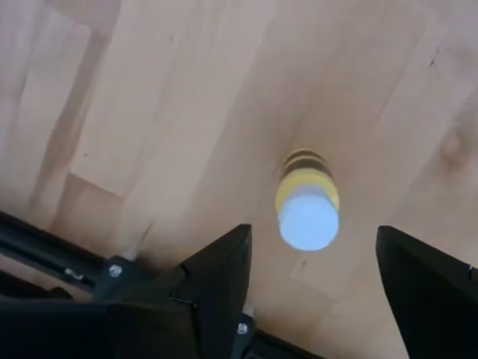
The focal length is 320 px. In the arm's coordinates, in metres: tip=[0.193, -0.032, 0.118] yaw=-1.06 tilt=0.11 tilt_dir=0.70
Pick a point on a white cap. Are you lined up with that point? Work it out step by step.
White cap: at (309, 203)
Where the gripper would land: (308, 207)
Gap right in the picture ≈ 0.000 m
Gap up in the picture ≈ 0.001 m
Picture right, in the arm's axes = (cos(yaw), sin(yaw)) = (cos(-1.06), sin(-1.06)) = (0.489, -0.872)
Picture up, in the arm's axes = (-sin(yaw), cos(yaw)) = (0.872, 0.489)
Move = gap right · picture right + gap up · picture up = 0.000 · (0.489, -0.872) + 0.001 · (0.872, 0.489) = (0.001, 0.000) m
Target = tip + move = (0.193, -0.032) + (0.001, 0.000) = (0.194, -0.032) m
Length of the move = √(0.001² + 0.000²) = 0.001 m
Lined up (within 0.02 m)? 0.001 < 0.02, so yes
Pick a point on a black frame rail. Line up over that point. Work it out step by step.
Black frame rail: at (22, 248)
Where the gripper would land: (308, 207)
Gap right in the picture ≈ -0.218 m
Gap up in the picture ≈ -0.064 m
Picture right, in the arm's axes = (cos(yaw), sin(yaw)) = (cos(-1.06), sin(-1.06)) = (0.489, -0.872)
Picture up, in the arm's axes = (-sin(yaw), cos(yaw)) = (0.872, 0.489)
Move = gap right · picture right + gap up · picture up = -0.218 · (0.489, -0.872) + (-0.064) · (0.872, 0.489) = (-0.162, 0.159) m
Target = tip + move = (0.193, -0.032) + (-0.162, 0.159) = (0.031, 0.127) m
Length of the move = √((-0.162)² + 0.159²) = 0.227 m
Lined up before moving (within 0.02 m)? 0.227 ≥ 0.02, so no
